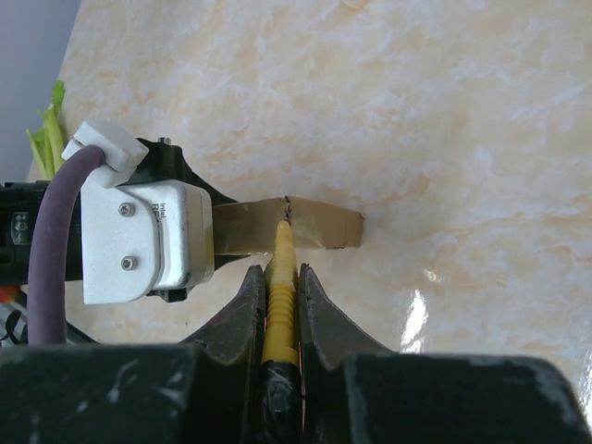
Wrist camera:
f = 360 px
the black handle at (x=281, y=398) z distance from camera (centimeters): 7.8
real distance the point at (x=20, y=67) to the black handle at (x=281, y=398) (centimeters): 81.3
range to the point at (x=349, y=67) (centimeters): 36.2
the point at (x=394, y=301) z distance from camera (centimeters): 30.4
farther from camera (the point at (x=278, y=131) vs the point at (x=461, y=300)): point at (x=278, y=131)
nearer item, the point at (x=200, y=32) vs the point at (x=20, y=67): point at (x=200, y=32)
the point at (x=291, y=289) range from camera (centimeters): 12.0
